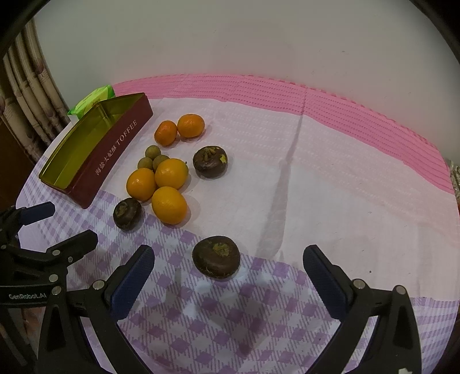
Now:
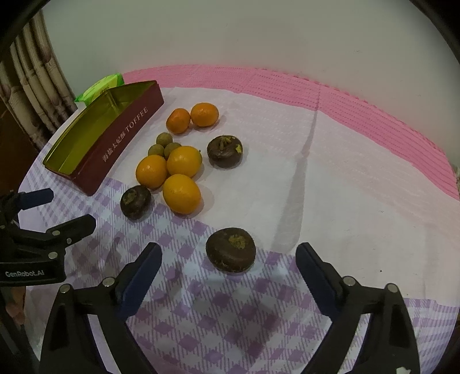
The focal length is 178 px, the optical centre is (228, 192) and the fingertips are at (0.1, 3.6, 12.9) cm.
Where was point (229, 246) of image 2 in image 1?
[213, 254]
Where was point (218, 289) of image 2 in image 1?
[206, 294]
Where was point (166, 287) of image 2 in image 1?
[158, 293]
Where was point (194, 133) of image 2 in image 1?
[181, 145]
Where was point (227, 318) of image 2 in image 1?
[216, 321]
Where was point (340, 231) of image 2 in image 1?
[326, 235]
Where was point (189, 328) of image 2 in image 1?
[180, 331]
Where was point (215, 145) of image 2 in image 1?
[200, 156]
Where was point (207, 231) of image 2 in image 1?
[194, 239]
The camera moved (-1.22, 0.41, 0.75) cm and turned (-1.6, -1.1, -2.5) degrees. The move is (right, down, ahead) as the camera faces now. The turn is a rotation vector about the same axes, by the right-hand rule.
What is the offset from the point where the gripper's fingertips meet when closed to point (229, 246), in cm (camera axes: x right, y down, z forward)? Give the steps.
Match in image 1: (213, 254)
Lens distortion: small
Corrected for the turn = (213, 254) rotated by (1.6, 1.1, 2.5) degrees = (214, 248)
Parallax in x = 214 - 229 = -15 px
Pixels from centre = 214 - 228 = -14 px
Depth = (focal length * move right - pixels from centre * move ahead) / parallax = (178 * (-1.22) - (-14) * 0.75) / (-15) = (-217.16 - (-10.5)) / (-15) = -206.66 / (-15) = 13.8 cm
Right of the camera ≈ 0.0 cm
Down from the camera ≈ 4.3 cm
From the fingertips = (right, down, depth) - fingertips = (0.0, 4.3, 13.8) - (0.1, 3.6, 12.9) = (-0.1, 0.7, 0.9) cm
Between the fingers? maybe
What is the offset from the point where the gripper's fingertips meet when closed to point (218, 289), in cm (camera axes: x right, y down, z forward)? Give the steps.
Match in image 1: (206, 294)
Lens distortion: too large to triangulate
Depth ≈ 13.4 cm
Right of the camera ≈ -0.9 cm
Down from the camera ≈ 8.2 cm
From the fingertips = (right, down, depth) - fingertips = (-0.9, 8.2, 13.4) - (0.1, 3.6, 12.9) = (-1.0, 4.6, 0.5) cm
Between the fingers? no
